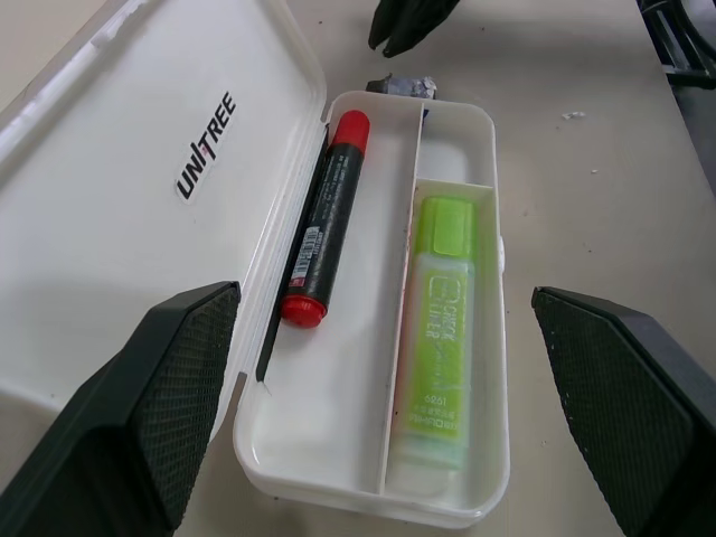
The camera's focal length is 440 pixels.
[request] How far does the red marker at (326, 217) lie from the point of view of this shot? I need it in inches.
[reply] I'd say 7.2 inches.
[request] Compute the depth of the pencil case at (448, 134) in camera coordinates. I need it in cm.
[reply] 23.4 centimeters, roughly.
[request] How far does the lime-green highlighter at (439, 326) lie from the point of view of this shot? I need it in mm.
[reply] That's 158 millimeters.
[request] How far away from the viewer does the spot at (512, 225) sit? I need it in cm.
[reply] The camera is 20.5 centimeters from the spot at (512, 225).
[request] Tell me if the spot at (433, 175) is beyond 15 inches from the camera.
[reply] no
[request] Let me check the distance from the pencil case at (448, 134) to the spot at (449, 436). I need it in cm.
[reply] 15.8 centimeters or so.
